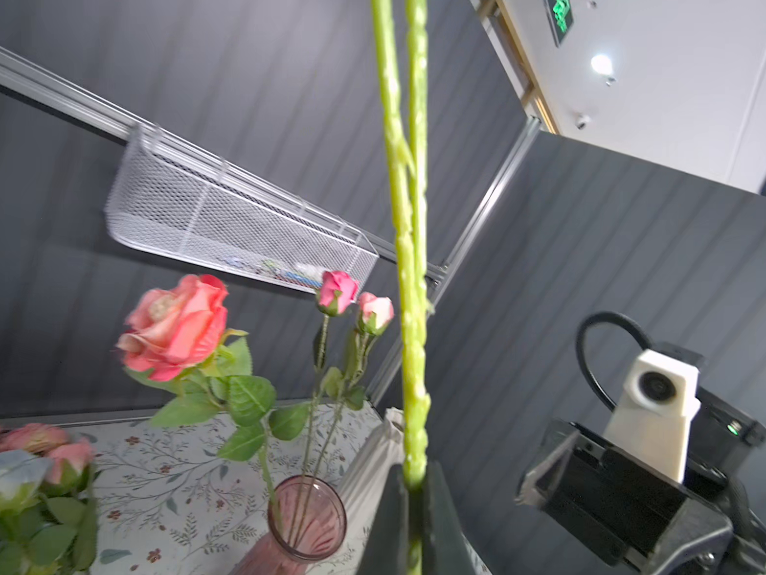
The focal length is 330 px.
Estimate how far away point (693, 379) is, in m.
0.208
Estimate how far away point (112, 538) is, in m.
0.444
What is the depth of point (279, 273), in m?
0.549
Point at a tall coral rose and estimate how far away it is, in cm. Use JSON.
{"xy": [175, 321], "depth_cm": 22.9}
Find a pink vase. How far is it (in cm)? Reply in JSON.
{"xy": [273, 565], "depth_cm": 37.1}
